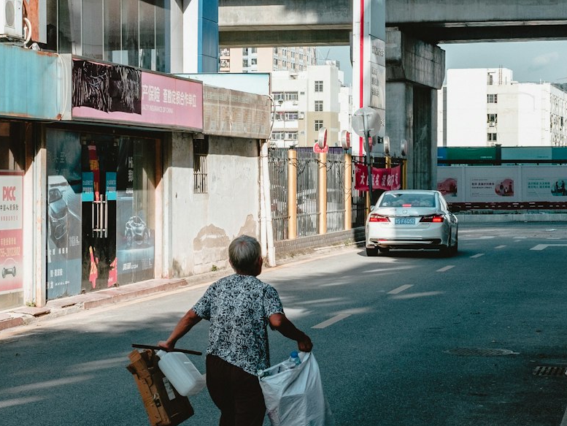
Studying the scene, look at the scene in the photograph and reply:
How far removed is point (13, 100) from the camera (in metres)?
15.6

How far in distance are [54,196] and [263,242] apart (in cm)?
914

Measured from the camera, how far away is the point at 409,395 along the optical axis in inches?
394

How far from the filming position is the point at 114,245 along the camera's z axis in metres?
19.8

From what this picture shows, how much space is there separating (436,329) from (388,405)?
16.1ft

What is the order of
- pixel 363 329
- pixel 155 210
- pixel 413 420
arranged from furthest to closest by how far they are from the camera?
pixel 155 210 → pixel 363 329 → pixel 413 420

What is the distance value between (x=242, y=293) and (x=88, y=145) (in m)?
12.5

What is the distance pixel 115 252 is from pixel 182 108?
3094 millimetres

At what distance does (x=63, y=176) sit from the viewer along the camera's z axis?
17942 millimetres

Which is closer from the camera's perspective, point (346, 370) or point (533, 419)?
point (533, 419)

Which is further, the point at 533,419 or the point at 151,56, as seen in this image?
the point at 151,56

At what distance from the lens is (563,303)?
17344 millimetres

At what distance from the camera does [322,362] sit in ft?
38.4

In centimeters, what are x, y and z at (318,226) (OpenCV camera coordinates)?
(94, 35, 3155)

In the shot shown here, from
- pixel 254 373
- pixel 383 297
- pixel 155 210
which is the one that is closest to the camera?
pixel 254 373

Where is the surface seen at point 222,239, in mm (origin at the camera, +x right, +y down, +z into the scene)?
(-1270, 542, 24138)

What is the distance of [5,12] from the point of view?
15.8 meters

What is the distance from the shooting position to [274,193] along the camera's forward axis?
91.9 feet

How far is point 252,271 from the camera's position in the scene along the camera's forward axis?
6.83 meters

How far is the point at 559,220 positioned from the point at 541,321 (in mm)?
40450

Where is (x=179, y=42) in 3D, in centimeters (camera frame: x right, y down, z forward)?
(-222, -364, 2477)

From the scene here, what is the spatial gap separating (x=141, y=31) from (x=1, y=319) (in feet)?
30.4
